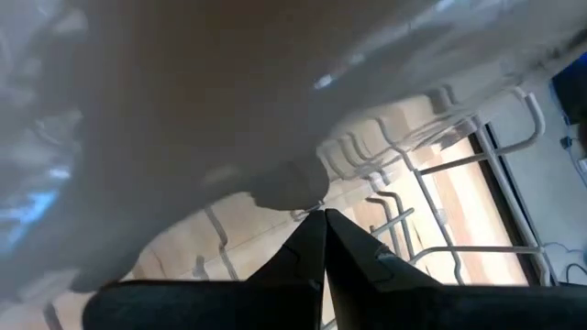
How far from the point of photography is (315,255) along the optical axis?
0.223 feet

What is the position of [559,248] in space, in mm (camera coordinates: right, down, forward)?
(1462, 457, 1624)

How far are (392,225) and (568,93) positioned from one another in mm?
2341

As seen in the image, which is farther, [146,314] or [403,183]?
[403,183]

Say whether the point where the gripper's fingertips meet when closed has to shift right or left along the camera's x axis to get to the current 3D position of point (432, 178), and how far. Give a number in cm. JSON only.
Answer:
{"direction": "right", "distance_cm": 13.6}

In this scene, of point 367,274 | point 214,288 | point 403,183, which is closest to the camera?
point 214,288

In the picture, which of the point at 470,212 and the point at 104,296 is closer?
the point at 104,296

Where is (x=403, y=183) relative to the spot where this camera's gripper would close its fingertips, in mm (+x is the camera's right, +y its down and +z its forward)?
(98, -1, 189)

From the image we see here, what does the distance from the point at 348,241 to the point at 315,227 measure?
1.2 centimetres

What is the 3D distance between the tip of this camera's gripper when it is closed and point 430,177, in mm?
246

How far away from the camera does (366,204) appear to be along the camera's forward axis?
27.7cm

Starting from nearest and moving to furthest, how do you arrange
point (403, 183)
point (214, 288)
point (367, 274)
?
point (214, 288) < point (367, 274) < point (403, 183)

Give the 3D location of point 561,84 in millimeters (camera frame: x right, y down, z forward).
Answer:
(1709, -525, 1884)

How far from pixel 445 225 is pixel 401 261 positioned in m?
0.28

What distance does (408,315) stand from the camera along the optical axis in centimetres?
4.3

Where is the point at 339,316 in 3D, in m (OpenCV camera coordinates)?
(0.012, 0.042, 0.082)

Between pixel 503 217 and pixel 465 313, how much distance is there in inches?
15.01

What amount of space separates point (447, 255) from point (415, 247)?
0.134 feet

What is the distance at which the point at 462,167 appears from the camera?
337 mm

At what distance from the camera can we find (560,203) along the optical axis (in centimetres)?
171.5

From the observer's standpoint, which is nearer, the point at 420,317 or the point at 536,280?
the point at 420,317

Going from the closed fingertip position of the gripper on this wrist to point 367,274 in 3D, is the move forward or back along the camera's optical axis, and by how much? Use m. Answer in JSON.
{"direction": "back", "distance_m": 0.049}

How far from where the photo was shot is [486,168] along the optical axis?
350 mm

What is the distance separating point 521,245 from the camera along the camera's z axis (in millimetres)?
339

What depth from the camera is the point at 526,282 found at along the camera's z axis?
0.33 m

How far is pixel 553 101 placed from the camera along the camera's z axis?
6.306ft

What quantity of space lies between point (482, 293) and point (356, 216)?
0.791ft
